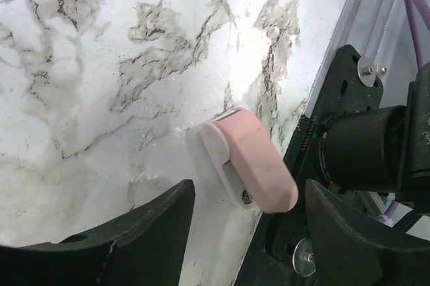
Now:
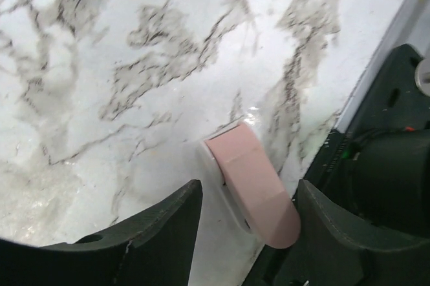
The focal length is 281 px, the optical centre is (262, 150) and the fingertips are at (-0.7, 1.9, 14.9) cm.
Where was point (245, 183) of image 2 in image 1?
[253, 157]
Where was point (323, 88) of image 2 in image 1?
[292, 80]
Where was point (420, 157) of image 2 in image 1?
[380, 128]
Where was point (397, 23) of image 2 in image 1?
[338, 28]
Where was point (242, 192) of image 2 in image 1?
[254, 167]
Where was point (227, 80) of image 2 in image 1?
[218, 73]
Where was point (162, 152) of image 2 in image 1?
[168, 140]
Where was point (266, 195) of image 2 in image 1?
[270, 168]
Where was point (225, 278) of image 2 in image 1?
[231, 251]
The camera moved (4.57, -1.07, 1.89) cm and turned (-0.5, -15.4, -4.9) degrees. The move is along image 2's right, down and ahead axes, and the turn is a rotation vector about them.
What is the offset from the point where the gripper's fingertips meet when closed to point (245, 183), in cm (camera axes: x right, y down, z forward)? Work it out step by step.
Same point in image 1: (253, 157)
Lens distortion: small
Without the rotation = (253, 157) rotated by (0.5, 15.4, 4.9) degrees = (329, 157)
Disparity in x = 329 - 245 = 84 px
Pixels from centre = 329 - 262 = 67 px
Depth = (focal length × move right - pixels from centre × move ahead) / disparity = (281 × 4.57 - 67 × 1.89) / 84 = (1284.17 - 126.63) / 84 = 1157.54 / 84 = 13.8 cm
Right of the camera = (x - centre x) × depth / focal length = (245 - 262) × 13.8 / 281 = -0.8 cm
Down from the camera = (y - centre y) × depth / focal length = (183 - 150) × 13.8 / 281 = 1.6 cm
From the fingertips = (right, down, depth) - fingertips = (-0.8, 1.6, 13.8) - (-0.7, 1.9, 14.9) = (-0.1, -0.3, -1.1) cm
Between the fingers? maybe
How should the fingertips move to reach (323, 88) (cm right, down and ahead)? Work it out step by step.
Same point in image 1: (292, 80)
Lens distortion: small
Without the rotation = (292, 80) rotated by (0.5, 15.4, 4.9) degrees = (379, 79)
Disparity in x = 379 - 323 = 56 px
Pixels from centre = 379 - 262 = 117 px
Depth = (focal length × move right - pixels from centre × move ahead) / disparity = (281 × 4.57 - 117 × 1.89) / 56 = (1284.17 - 221.13) / 56 = 1063.04 / 56 = 19.0 cm
Right of the camera = (x - centre x) × depth / focal length = (323 - 262) × 19.0 / 281 = 4.1 cm
Down from the camera = (y - centre y) × depth / focal length = (88 - 150) × 19.0 / 281 = -4.2 cm
From the fingertips = (right, down, depth) - fingertips = (4.1, -4.2, 19.0) - (-0.7, 1.9, 14.9) = (4.8, -6.1, 4.1) cm
Between the fingers? no
